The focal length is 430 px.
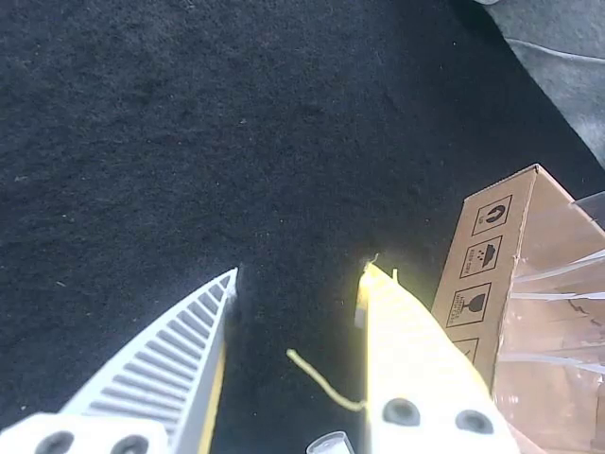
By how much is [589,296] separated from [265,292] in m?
0.230

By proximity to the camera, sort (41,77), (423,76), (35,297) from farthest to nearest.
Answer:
(423,76), (41,77), (35,297)

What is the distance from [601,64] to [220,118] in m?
0.331

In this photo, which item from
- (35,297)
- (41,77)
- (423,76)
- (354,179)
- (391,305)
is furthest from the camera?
(423,76)

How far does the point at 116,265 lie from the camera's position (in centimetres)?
16.8

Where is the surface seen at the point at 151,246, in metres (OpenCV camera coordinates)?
(-0.058, 0.010, 0.177)

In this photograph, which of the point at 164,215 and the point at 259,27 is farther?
the point at 259,27

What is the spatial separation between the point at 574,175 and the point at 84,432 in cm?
40.9

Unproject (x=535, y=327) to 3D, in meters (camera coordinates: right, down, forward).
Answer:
(0.154, 0.066, 0.274)

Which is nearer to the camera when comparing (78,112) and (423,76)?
(78,112)

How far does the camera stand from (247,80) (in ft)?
0.755

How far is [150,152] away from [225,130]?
40mm

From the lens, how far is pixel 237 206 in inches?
7.96

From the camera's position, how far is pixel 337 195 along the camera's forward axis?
23.4 cm

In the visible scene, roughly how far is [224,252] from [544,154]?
29.5cm

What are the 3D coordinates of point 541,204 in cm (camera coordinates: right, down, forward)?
(14.7, -1.1, 25.5)

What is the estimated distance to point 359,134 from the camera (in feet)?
0.845

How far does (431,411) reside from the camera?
0.259ft

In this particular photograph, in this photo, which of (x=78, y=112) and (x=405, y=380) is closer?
(x=405, y=380)

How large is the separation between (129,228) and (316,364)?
10.1 cm

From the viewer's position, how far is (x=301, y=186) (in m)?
0.224

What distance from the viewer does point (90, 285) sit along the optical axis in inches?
6.37

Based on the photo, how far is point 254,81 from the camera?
233 millimetres
